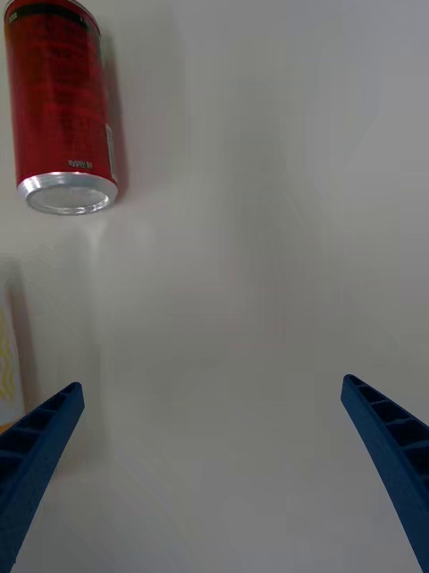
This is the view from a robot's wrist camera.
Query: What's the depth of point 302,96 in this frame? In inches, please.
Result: Roughly 7.9 inches
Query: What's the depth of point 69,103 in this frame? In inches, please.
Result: Roughly 7.0 inches
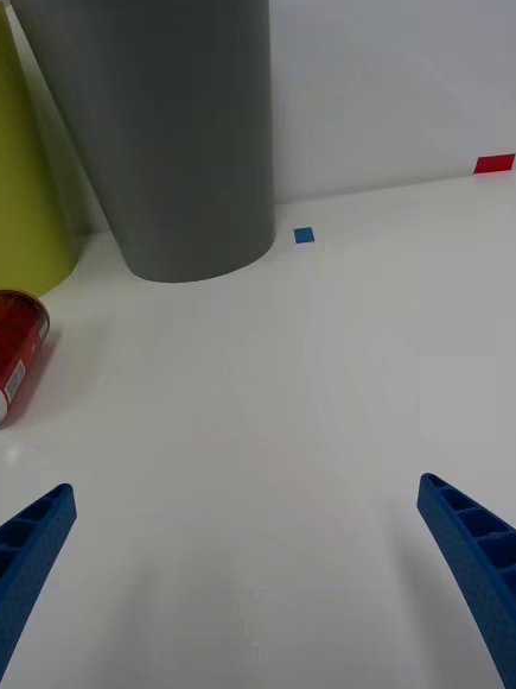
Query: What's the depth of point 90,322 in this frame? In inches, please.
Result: Roughly 15.5 inches
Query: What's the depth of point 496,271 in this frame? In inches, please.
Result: Roughly 14.9 inches
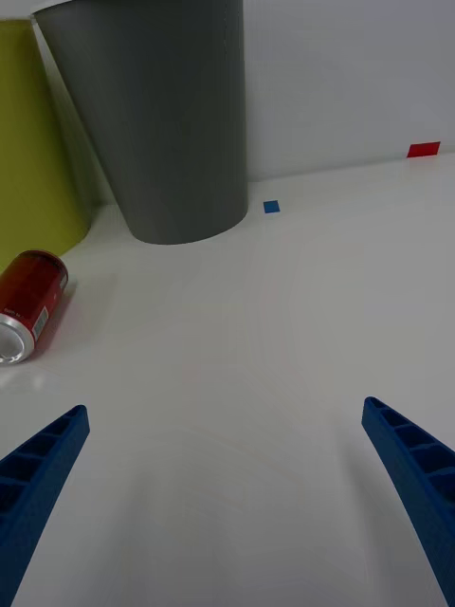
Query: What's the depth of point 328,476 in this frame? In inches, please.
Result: Roughly 7.6 inches
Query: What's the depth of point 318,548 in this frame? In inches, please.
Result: Roughly 6.6 inches
